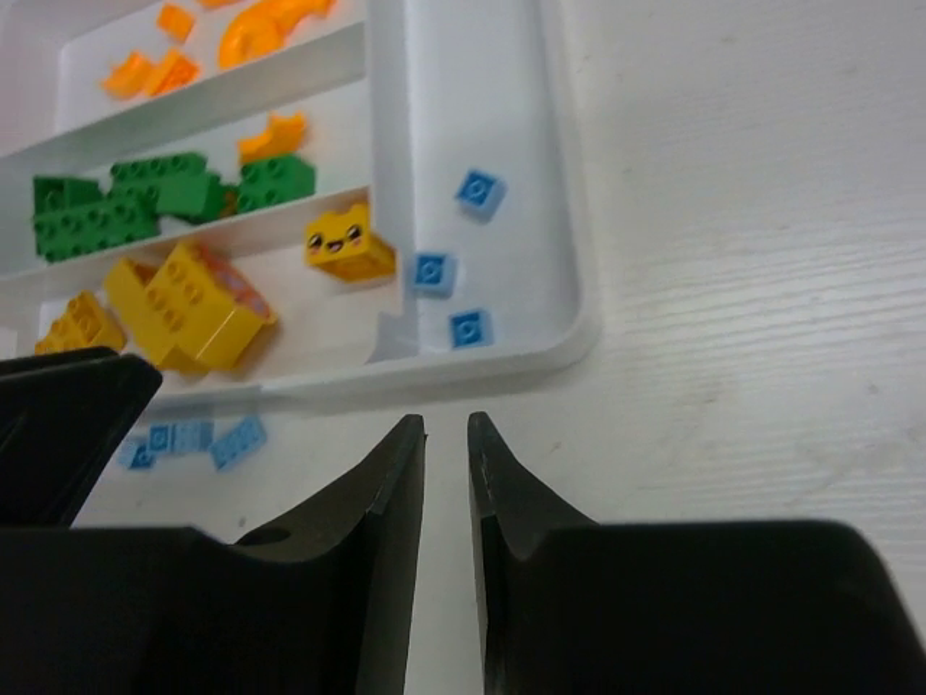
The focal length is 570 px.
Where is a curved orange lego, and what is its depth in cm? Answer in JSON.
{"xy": [126, 80], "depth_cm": 34.3}
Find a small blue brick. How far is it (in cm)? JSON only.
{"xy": [470, 326], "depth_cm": 23.8}
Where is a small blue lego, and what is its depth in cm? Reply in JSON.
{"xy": [481, 196], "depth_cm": 24.4}
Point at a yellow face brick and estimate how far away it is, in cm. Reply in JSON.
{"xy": [345, 249], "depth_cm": 23.6}
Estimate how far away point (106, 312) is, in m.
0.32
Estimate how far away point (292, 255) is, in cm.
28.5
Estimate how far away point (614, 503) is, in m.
0.22
